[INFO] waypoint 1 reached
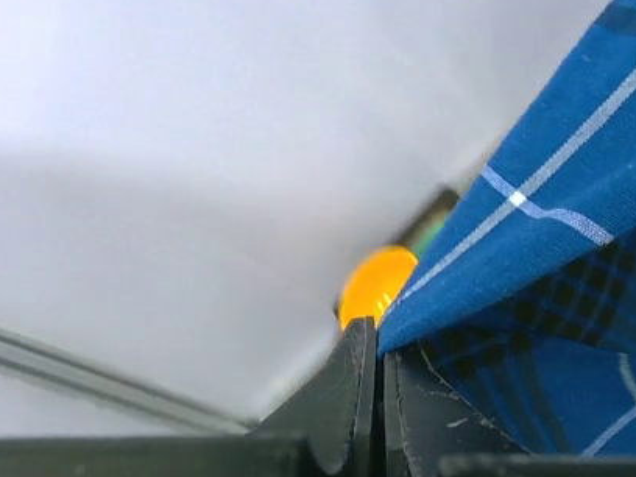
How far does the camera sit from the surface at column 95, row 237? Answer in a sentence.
The camera is 62.1cm from the surface at column 95, row 237.
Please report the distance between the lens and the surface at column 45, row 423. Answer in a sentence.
It's 59.7cm away.
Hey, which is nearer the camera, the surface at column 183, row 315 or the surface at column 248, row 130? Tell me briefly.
the surface at column 248, row 130
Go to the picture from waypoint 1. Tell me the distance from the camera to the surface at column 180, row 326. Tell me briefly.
Around 71.1cm.
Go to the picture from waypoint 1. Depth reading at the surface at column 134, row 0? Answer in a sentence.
The camera is 52.0cm from the surface at column 134, row 0.
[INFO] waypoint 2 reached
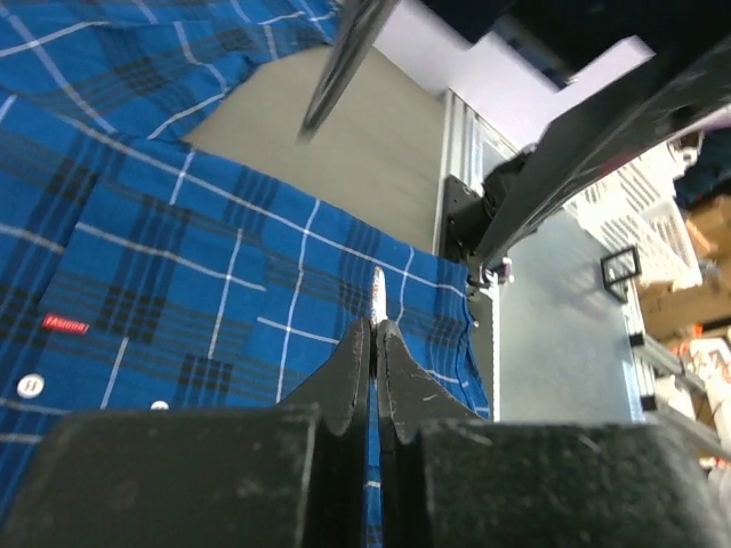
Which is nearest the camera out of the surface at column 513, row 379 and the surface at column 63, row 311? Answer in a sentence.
That would be the surface at column 63, row 311.
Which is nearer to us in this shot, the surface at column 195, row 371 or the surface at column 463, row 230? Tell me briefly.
The surface at column 195, row 371, I think.
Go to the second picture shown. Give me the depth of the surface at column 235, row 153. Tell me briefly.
Looks like 44.4cm.
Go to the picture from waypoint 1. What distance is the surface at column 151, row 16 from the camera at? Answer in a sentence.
That's 53.0cm.
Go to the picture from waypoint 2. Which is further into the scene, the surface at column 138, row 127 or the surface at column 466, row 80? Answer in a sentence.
The more distant is the surface at column 466, row 80.
